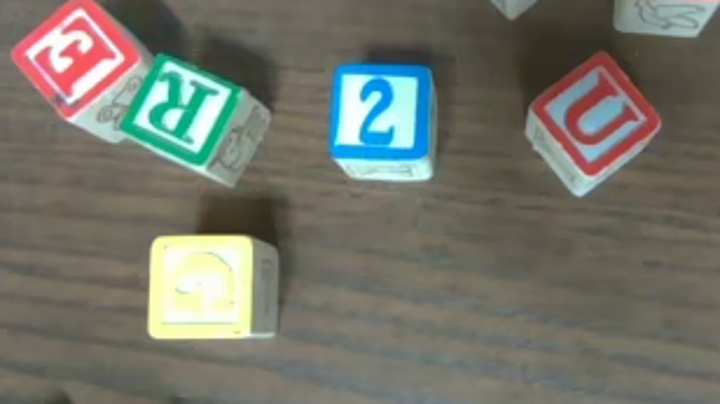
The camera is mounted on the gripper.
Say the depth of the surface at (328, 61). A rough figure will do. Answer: 272 mm
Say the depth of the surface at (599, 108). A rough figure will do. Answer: 224 mm
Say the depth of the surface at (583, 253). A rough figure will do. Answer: 246 mm
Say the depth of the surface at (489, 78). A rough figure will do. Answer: 262 mm
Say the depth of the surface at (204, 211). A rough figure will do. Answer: 270 mm
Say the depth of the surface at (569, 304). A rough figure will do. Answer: 244 mm
